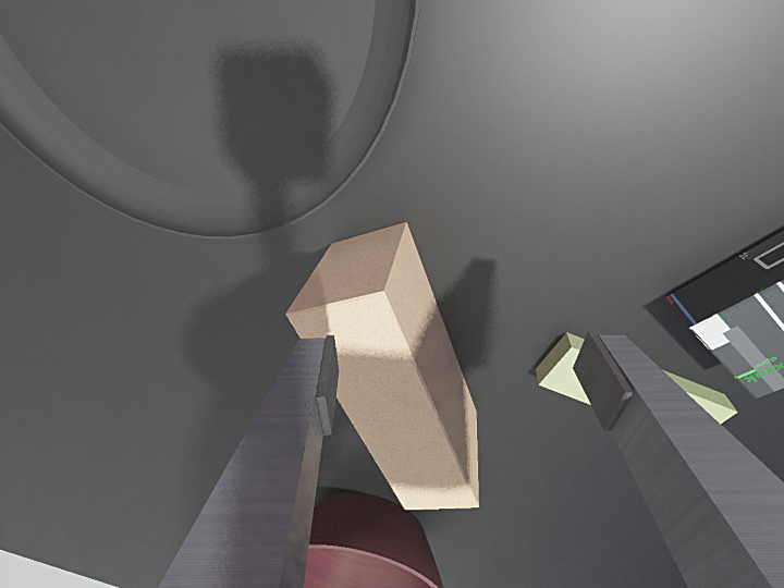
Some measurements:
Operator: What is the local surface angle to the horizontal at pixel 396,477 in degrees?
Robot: about 0°
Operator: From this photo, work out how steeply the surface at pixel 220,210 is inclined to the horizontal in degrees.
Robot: about 27°
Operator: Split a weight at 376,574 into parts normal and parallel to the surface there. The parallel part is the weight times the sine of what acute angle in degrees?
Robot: about 63°
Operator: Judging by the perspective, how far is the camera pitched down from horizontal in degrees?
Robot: about 55°
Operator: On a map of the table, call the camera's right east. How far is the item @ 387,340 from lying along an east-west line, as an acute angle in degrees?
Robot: about 69°
